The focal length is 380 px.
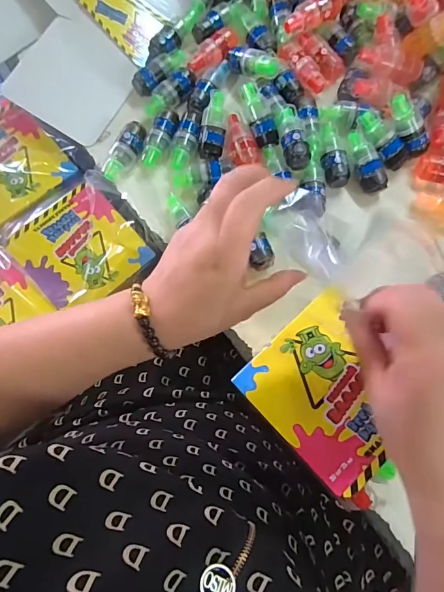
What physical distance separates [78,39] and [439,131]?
1.534 ft

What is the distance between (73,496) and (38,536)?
0.081 feet

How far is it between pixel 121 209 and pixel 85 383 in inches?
9.08

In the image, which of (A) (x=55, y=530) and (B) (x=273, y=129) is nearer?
(A) (x=55, y=530)

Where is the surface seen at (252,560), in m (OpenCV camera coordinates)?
(0.018, 0.158, 0.231)

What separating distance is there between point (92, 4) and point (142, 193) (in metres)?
0.264

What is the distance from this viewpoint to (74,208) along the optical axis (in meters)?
0.475

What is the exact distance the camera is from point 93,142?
490 mm

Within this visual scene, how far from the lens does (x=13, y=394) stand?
0.931ft

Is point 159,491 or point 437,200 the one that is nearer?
point 159,491

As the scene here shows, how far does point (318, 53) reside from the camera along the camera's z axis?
491 mm

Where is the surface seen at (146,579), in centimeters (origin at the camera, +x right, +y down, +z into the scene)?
(-3.9, 14.6, 19.9)

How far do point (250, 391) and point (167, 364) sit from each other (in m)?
0.162

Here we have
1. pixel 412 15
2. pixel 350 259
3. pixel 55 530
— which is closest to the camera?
pixel 55 530

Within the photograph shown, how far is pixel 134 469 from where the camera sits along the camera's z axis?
0.774ft

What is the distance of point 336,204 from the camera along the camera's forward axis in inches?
18.34

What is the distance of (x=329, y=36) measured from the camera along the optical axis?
503 millimetres

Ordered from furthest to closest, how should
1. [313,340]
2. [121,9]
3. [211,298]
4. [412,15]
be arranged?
[121,9] → [412,15] → [313,340] → [211,298]

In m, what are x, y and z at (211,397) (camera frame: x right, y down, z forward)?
(-0.013, 0.119, 0.453)

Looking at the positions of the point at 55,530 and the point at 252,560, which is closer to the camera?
the point at 55,530

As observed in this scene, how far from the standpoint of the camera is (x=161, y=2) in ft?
1.819

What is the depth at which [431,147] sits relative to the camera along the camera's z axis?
0.480 meters

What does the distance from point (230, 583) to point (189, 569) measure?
26 mm
